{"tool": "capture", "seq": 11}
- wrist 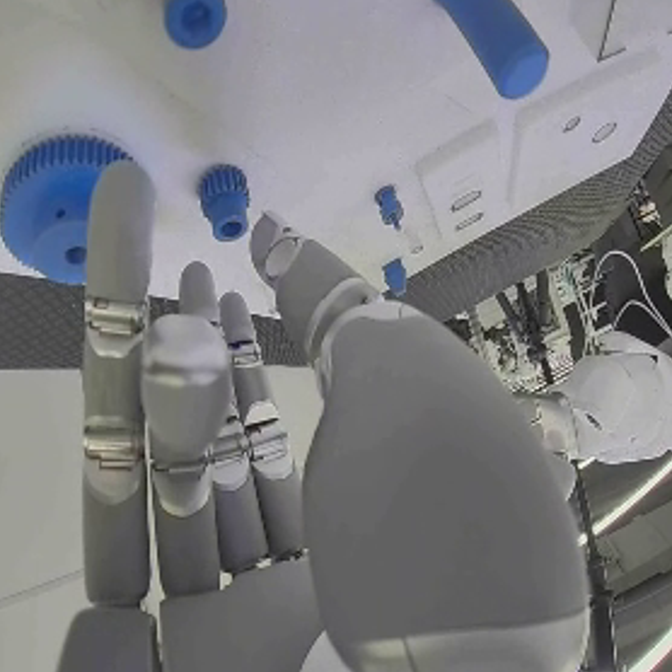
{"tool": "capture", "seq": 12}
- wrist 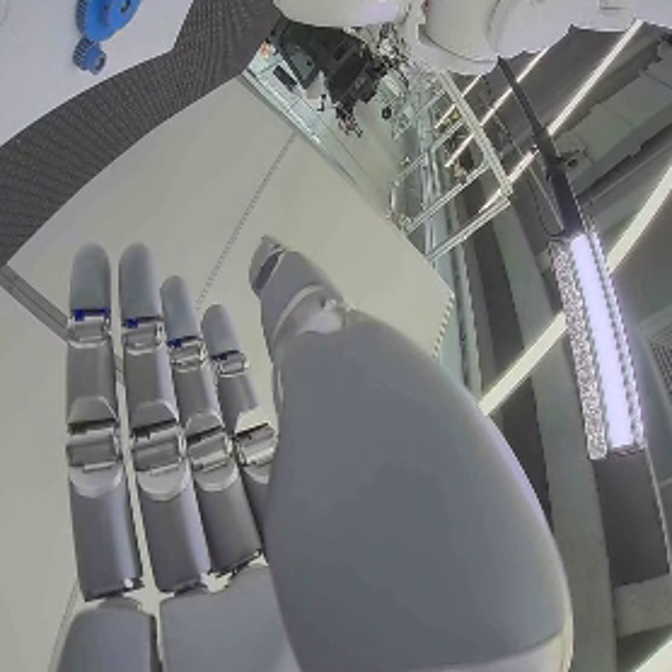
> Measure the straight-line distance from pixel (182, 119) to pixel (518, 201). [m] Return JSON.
{"estimate_m": 3.133}
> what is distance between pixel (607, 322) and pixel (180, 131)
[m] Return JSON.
{"estimate_m": 1.386}
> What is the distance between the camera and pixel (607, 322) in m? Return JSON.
{"estimate_m": 0.508}
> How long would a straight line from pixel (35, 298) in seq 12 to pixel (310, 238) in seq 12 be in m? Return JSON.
{"estimate_m": 1.012}
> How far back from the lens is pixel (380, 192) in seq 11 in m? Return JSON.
{"estimate_m": 0.188}
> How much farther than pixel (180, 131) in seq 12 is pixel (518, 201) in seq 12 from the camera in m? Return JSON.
{"estimate_m": 1.900}
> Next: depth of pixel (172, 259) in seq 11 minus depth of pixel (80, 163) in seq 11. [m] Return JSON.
{"estimate_m": 0.083}
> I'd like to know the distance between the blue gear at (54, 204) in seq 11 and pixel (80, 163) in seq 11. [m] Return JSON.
{"estimate_m": 0.015}
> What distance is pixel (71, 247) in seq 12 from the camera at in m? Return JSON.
{"estimate_m": 0.775}
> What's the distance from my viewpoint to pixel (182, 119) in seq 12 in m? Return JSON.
{"estimate_m": 1.072}
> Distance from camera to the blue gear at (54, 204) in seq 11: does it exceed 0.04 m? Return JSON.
{"estimate": true}
